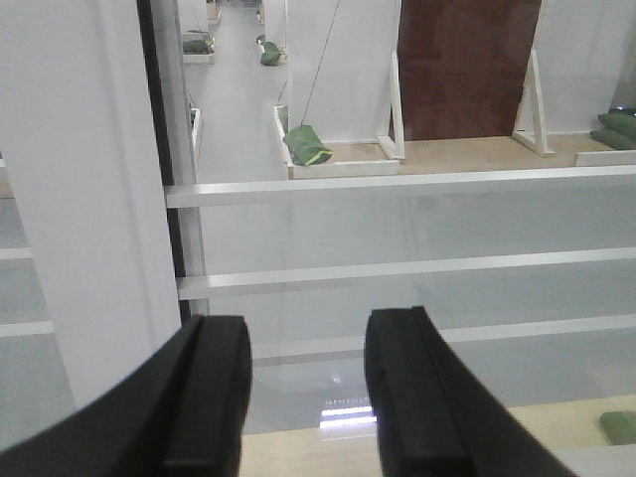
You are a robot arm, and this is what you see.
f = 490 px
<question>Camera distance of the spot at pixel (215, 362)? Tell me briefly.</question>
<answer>Around 9.6 cm.</answer>
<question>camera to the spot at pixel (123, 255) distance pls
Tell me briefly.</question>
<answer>Estimated at 30.4 cm.</answer>
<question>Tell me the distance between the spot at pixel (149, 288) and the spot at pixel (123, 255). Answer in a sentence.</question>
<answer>The distance is about 2.9 cm.</answer>
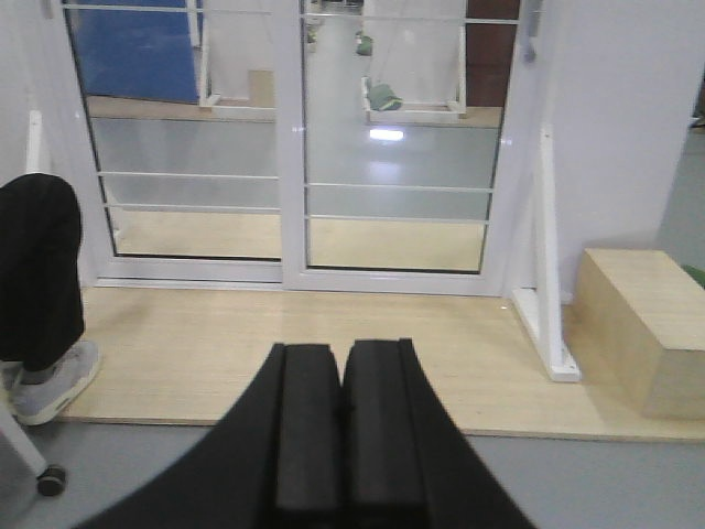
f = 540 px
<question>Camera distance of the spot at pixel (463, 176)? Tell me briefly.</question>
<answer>Around 165.1 cm.</answer>
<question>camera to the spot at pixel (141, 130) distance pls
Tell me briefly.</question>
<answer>Estimated at 163.2 cm.</answer>
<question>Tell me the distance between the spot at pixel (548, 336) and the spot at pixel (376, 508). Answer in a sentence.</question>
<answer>The distance is about 154.0 cm.</answer>
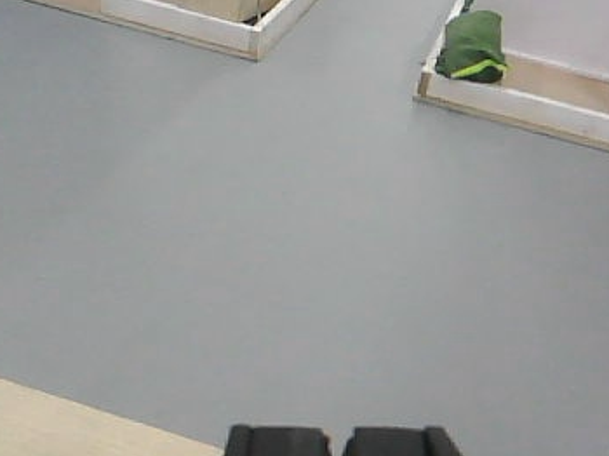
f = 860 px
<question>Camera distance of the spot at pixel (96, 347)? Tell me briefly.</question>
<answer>Around 157.1 cm.</answer>
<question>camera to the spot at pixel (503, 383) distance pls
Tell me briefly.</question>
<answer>Estimated at 166.9 cm.</answer>
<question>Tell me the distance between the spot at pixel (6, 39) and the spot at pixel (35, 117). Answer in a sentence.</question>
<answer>The distance is about 49.7 cm.</answer>
